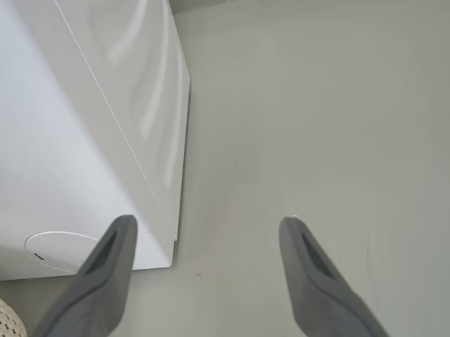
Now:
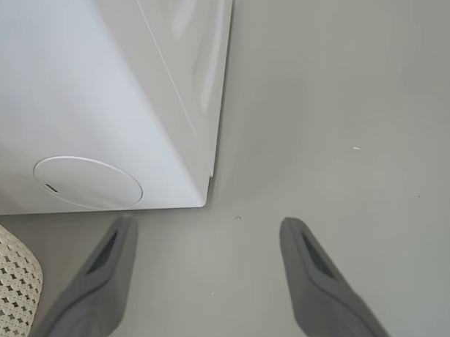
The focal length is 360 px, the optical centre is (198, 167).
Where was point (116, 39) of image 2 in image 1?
[103, 151]
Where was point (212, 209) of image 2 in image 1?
[178, 270]
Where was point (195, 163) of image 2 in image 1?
[159, 229]
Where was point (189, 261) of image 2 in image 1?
[158, 315]
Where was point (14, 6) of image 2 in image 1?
[32, 133]
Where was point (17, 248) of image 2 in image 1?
[6, 312]
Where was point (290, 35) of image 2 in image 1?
[237, 119]
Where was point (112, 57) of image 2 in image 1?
[100, 163]
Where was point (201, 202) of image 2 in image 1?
[168, 263]
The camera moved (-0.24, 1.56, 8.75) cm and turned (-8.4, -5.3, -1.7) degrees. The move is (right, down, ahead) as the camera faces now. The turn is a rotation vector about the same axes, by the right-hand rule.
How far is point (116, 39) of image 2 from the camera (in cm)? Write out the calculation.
Match in image 1: (103, 151)
Lens distortion: small
With the camera's turn undone = (103, 151) rotated by (8.4, 5.3, 1.7) degrees = (138, 96)
Shift in y = 96 - 39 = 57 px
Pixels from centre = 96 - 167 = -71 px
Depth = (focal length × move down - pixels from centre × move ahead) / shift = (360 × 1.56 - (-71) × 8.75) / 57 = (561.6 - (-621.25)) / 57 = 1182.85 / 57 = 20.8 cm
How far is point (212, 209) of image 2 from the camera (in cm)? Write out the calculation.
Match in image 1: (178, 270)
Lens distortion: small
With the camera's turn undone = (178, 270) rotated by (8.4, 5.3, 1.7) degrees = (209, 215)
Shift in y = 215 - 209 = 6 px, too small to triangulate
Depth by eye ≈ 38.4 cm
